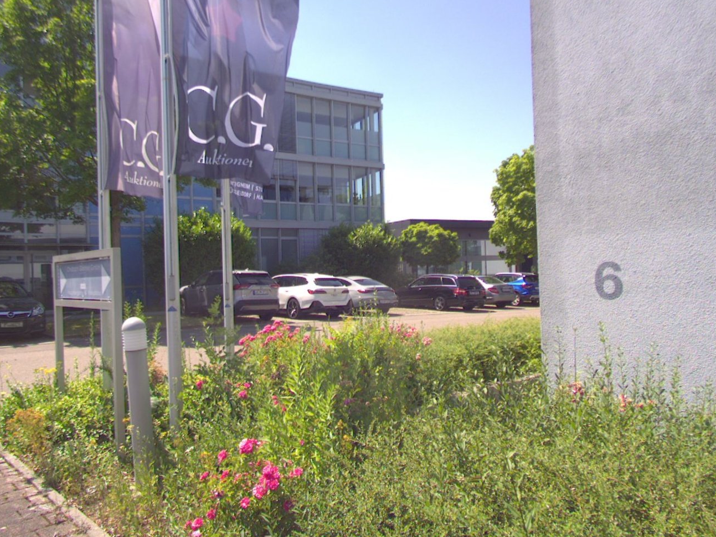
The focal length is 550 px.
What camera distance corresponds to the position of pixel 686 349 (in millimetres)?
5456

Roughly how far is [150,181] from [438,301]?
17944 mm

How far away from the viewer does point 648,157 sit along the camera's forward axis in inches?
223

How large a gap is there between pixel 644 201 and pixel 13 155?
49.8 feet

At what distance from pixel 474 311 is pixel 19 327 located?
16667 millimetres

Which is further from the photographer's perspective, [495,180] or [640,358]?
[495,180]

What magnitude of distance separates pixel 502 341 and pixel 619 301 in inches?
151

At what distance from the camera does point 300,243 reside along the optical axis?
30017 millimetres

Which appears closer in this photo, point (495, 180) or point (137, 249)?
point (137, 249)

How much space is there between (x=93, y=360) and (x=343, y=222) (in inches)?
780

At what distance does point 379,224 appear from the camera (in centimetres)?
3294

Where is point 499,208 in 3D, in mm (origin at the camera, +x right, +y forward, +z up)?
(8621, 34286, 3586)

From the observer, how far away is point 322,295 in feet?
59.3

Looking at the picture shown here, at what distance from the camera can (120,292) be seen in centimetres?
421

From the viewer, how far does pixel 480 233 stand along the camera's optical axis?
5148cm

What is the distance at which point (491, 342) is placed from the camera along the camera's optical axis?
9.56 metres

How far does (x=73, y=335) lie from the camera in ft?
42.8

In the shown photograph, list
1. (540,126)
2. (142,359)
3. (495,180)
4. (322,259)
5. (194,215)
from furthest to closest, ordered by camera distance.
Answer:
(495,180), (322,259), (194,215), (142,359), (540,126)

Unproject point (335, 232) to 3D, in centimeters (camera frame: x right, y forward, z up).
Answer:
(-114, 2789, 177)

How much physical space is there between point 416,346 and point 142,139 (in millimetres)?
4692

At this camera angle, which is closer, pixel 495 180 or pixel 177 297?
pixel 177 297

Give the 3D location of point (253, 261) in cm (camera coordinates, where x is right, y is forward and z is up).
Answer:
(-470, 2469, 32)

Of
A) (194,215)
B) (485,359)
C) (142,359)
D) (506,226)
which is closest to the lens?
(485,359)
